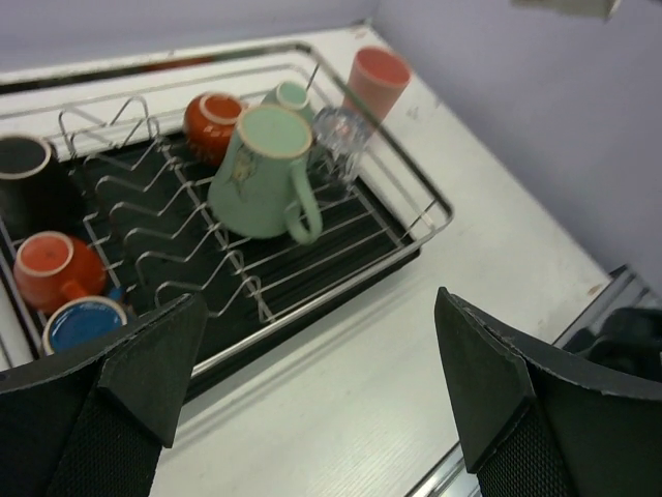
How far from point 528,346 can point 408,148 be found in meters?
0.646

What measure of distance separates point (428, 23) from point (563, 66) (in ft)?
0.979

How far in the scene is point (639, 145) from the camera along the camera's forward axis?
635mm

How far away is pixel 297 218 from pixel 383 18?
70.6 centimetres

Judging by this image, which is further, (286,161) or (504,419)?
(286,161)

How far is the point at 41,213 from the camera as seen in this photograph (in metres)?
0.354

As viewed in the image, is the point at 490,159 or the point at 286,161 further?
the point at 490,159

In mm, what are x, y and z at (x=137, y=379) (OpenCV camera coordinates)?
(-48, 30, 95)

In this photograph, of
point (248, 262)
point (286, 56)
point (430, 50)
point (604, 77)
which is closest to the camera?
point (248, 262)

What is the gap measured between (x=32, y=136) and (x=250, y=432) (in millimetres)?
331

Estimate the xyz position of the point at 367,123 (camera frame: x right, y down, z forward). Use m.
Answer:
(0.037, -0.155, 0.489)

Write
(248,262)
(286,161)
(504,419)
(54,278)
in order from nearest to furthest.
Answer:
(504,419) → (54,278) → (286,161) → (248,262)

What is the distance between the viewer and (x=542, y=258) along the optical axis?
66.4 cm

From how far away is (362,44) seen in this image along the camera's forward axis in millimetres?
836

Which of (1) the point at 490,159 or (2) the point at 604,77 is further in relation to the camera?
(1) the point at 490,159

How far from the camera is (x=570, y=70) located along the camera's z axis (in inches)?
26.37

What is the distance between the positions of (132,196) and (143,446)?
420 mm

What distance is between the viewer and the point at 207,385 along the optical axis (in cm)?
38.5

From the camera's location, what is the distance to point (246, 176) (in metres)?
0.389

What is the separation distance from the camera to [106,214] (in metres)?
0.439

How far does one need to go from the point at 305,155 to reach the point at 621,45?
55.8 cm

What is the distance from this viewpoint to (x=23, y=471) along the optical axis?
0.064 metres

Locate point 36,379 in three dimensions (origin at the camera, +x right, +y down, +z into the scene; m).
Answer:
(-0.051, 0.022, 0.068)
